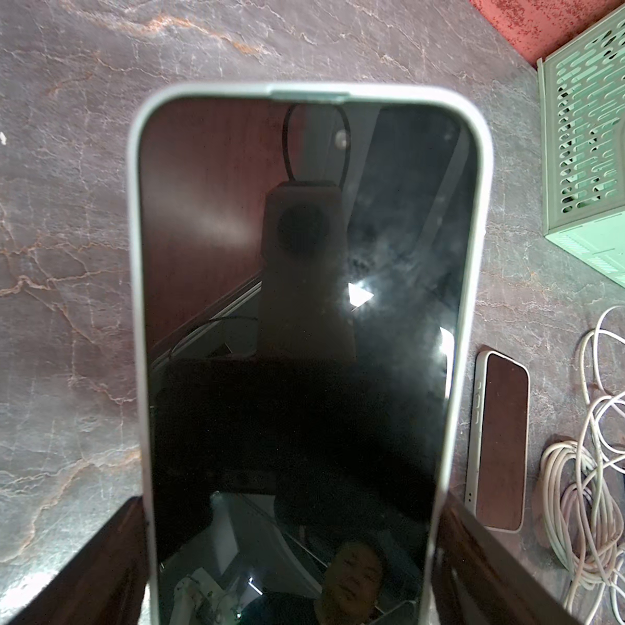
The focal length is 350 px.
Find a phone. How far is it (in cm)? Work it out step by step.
Pixel: (352, 339)
Edge pixels: (136, 354), (465, 354)
Span in the image = 465 - 136 = 329 px
Real span ~ 7.5 cm
Distance from the camera = focal length * real span / span in the image = 350 * 7.5 / 329 = 8.0 cm
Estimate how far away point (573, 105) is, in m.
0.458
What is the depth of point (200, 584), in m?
0.087
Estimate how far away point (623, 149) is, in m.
0.395
